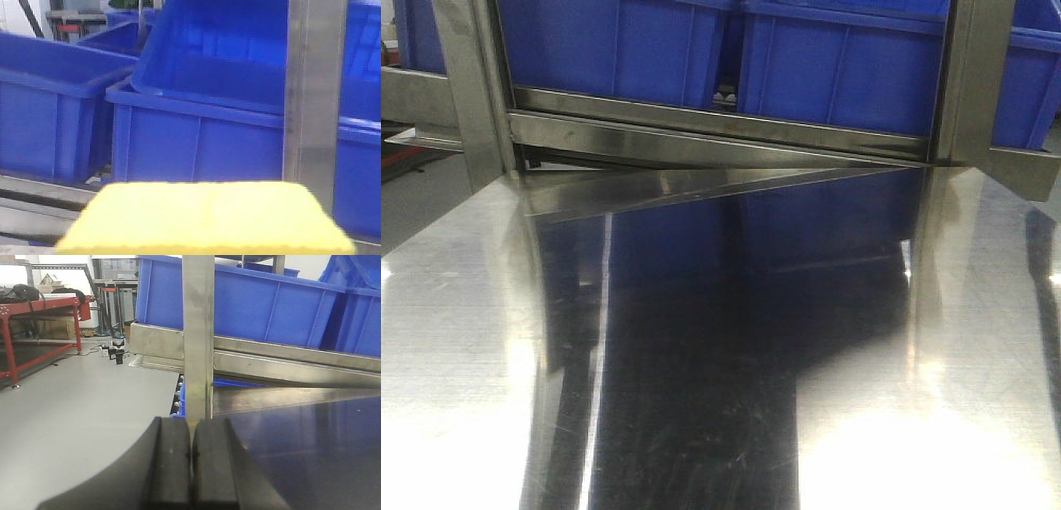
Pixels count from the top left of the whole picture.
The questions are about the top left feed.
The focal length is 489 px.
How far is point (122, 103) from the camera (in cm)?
67.1
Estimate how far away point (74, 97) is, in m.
0.678
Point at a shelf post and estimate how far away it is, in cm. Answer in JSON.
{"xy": [318, 55], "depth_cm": 53.3}
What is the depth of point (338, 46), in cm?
52.3
